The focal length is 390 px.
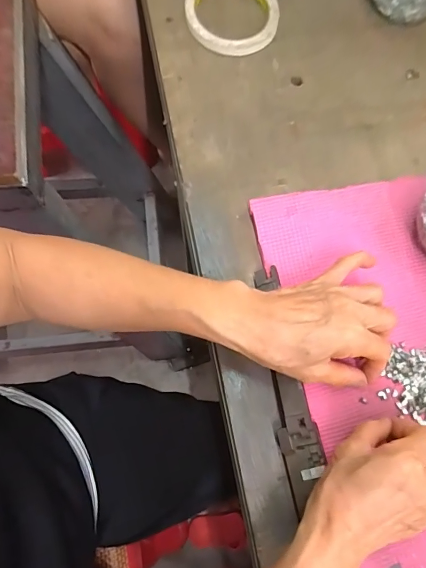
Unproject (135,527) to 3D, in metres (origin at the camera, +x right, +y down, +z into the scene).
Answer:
(-0.106, 0.334, 0.492)

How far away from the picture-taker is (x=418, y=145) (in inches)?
17.02

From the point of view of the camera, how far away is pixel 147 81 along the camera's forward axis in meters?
0.747

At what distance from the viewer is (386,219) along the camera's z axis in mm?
385

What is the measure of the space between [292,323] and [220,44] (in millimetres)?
326

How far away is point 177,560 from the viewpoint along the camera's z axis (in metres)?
0.844

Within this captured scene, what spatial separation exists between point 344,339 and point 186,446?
1.181ft

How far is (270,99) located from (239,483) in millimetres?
379

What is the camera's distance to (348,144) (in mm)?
432

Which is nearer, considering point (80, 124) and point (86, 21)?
point (86, 21)

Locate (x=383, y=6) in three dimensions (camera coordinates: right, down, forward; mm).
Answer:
(188, -292, 481)

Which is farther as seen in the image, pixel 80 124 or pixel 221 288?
pixel 80 124

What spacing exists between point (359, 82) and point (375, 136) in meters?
0.066

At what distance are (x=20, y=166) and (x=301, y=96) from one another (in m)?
0.307

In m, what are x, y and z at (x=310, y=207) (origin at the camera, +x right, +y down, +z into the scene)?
(0.094, -0.068, 0.388)

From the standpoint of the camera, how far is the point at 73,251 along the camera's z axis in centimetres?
33.6

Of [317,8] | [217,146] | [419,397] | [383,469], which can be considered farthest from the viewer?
[317,8]

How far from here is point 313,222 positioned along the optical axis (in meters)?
0.382

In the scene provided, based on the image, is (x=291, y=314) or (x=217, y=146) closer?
(x=291, y=314)

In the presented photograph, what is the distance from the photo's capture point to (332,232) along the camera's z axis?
1.244 feet

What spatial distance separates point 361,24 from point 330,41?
46 mm

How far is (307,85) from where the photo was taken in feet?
1.497

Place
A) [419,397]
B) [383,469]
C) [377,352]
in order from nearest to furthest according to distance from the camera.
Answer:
1. [383,469]
2. [377,352]
3. [419,397]
